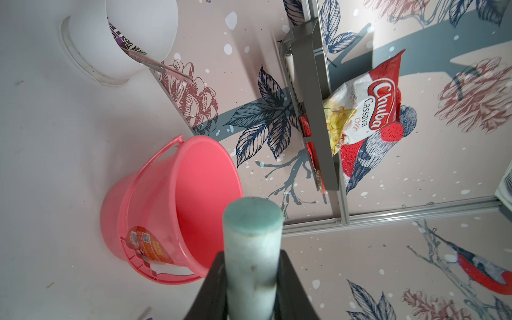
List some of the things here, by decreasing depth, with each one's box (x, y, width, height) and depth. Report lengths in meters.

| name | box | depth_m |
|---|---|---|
| chips bag | [323, 50, 82, 106] | 0.404 |
| white round container | [61, 0, 117, 85] | 0.340 |
| pink plastic bucket | [101, 135, 142, 150] | 0.209 |

